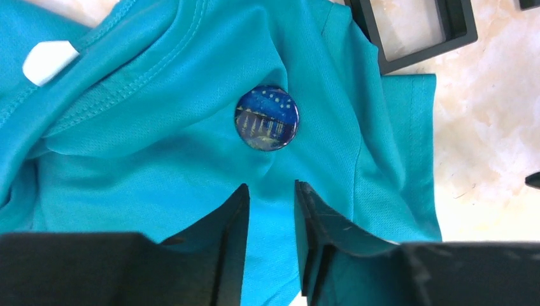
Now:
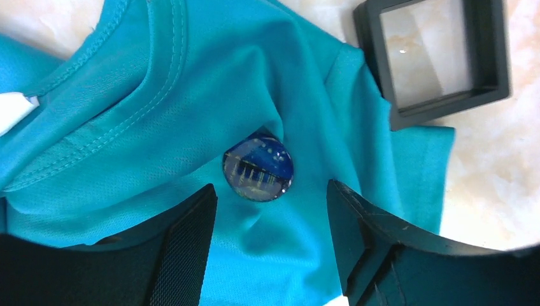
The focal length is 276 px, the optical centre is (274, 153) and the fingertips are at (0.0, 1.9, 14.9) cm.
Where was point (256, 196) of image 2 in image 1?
[267, 145]
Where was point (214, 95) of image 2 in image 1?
[227, 47]
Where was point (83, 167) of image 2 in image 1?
[116, 111]
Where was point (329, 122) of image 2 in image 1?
[329, 74]
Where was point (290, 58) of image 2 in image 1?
[291, 15]
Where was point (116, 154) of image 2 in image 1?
[143, 101]
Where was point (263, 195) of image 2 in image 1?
[273, 143]
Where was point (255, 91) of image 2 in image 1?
[262, 44]
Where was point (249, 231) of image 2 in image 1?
[262, 179]
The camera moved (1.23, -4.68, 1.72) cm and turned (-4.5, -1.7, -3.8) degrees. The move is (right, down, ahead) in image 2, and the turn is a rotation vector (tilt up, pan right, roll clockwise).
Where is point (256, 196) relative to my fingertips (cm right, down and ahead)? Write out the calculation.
Same point in image 1: (267, 145)
Lens distortion: small
With the camera's turn undone = (267, 145) rotated by (4.5, 1.7, 3.8) degrees = (276, 123)
Shift in y = 123 − 196 = -73 px
Pixels from centre = 123 − 153 = -30 px
Depth = (focal length × move down − pixels from centre × move ahead) ÷ shift = (276 × (-4.68) − (-30) × 1.72) ÷ (-73) = (-1291.68 − (-51.6)) ÷ (-73) = -1240.08 ÷ (-73) = 17.0 cm
Right of the camera = (x − centre x) × depth ÷ focal length = (256 − 274) × 17.0 ÷ 276 = -1.1 cm
Down from the camera = (y − centre y) × depth ÷ focal length = (196 − 153) × 17.0 ÷ 276 = 2.6 cm
Offset = (right, down, depth) − fingertips = (-1.1, 2.6, 17.0) − (0.0, 1.9, 14.9) = (-1.1, 0.7, 2.1) cm
Between the fingers? no
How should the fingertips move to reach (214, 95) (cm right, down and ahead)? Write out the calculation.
Same point in image 1: (227, 47)
Lens distortion: small
With the camera's turn undone = (227, 47) rotated by (4.5, 1.7, 3.8) degrees = (242, 19)
Shift in y = 19 − 95 = -76 px
Pixels from centre = 19 − 153 = -134 px
Depth = (focal length × move down − pixels from centre × move ahead) ÷ shift = (276 × (-4.68) − (-134) × 1.72) ÷ (-76) = (-1291.68 − (-230.48)) ÷ (-76) = -1061.2 ÷ (-76) = 14.0 cm
Right of the camera = (x − centre x) × depth ÷ focal length = (214 − 274) × 14.0 ÷ 276 = -3.0 cm
Down from the camera = (y − centre y) × depth ÷ focal length = (95 − 153) × 14.0 ÷ 276 = -2.9 cm
Offset = (right, down, depth) − fingertips = (-3.0, -2.9, 14.0) − (0.0, 1.9, 14.9) = (-3.0, -4.8, -0.9) cm
Between the fingers? no
